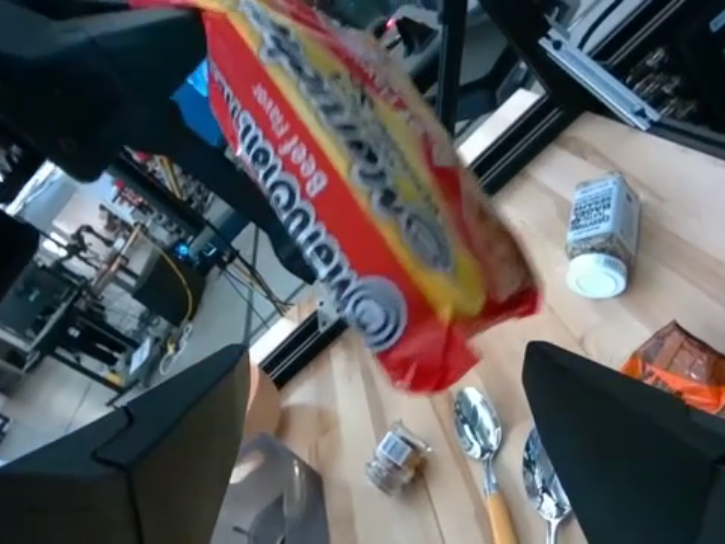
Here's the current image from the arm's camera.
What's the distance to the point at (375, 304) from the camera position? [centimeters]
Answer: Somewhere near 11 cm.
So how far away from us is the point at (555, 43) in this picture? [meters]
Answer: Looks like 0.55 m.
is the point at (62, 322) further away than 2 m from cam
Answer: yes
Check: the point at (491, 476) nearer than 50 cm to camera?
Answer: yes
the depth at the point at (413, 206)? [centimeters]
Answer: Somewhere near 12 cm.
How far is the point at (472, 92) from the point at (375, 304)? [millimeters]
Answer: Roughly 1740 mm in a straight line.
